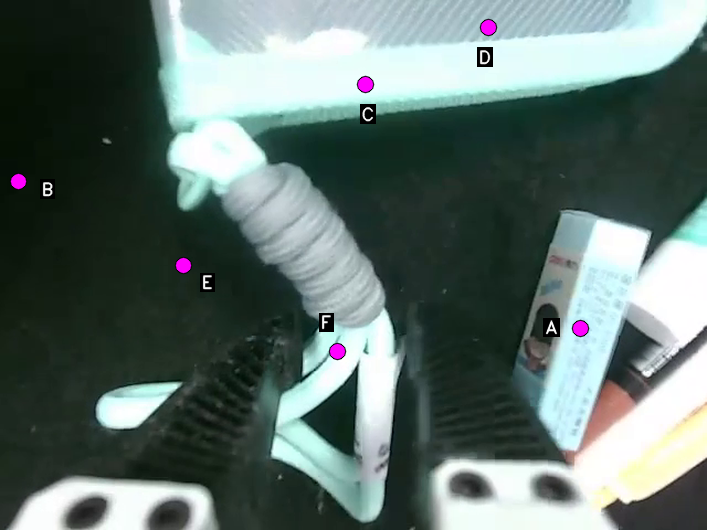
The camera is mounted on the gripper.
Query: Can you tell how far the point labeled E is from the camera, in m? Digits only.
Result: 0.120
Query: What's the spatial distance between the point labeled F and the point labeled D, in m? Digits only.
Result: 0.084
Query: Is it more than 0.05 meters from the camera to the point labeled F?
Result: yes
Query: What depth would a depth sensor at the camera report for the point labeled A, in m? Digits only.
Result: 0.126
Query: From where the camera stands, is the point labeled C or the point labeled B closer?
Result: point labeled C
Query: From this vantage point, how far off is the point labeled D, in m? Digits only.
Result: 0.119
